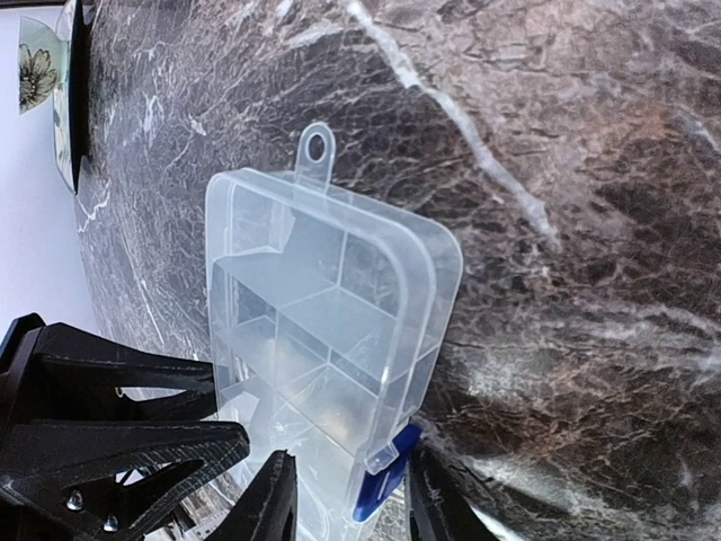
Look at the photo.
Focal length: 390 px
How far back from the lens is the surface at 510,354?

7.0 cm

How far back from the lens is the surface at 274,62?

9.7 cm

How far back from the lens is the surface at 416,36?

6.7 cm

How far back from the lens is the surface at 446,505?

6.6 cm

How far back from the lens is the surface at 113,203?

25.7 cm

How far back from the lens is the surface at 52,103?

40.5 cm

